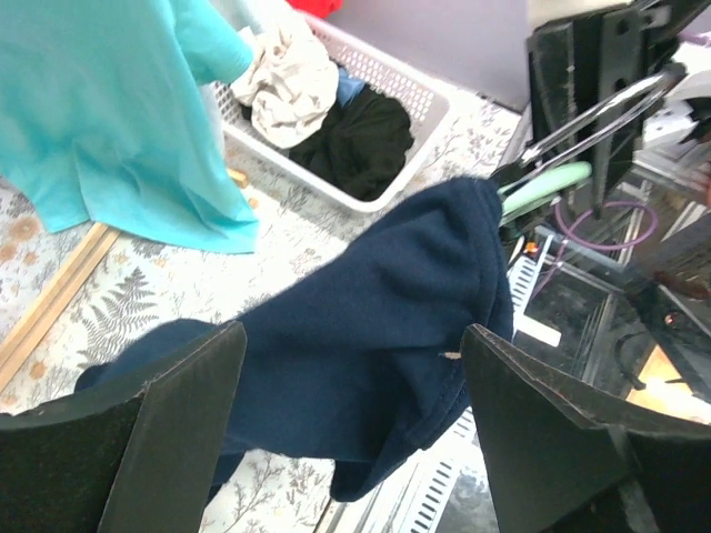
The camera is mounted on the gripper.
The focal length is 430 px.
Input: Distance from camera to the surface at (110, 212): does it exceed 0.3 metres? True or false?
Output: True
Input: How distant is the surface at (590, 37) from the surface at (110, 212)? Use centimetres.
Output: The direct distance between the surface at (110, 212) and the surface at (590, 37) works out to 62.3 centimetres.
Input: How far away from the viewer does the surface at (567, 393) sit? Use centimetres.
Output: In camera coordinates, the surface at (567, 393) has a depth of 8.4 centimetres.
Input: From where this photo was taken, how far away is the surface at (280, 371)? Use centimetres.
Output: The surface at (280, 371) lies at roughly 18.0 centimetres from the camera.
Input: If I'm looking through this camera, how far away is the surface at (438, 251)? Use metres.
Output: The camera sees the surface at (438, 251) at a depth of 0.166 metres.
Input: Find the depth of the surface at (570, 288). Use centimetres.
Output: Seen from the camera, the surface at (570, 288) lies at a depth of 67.7 centimetres.
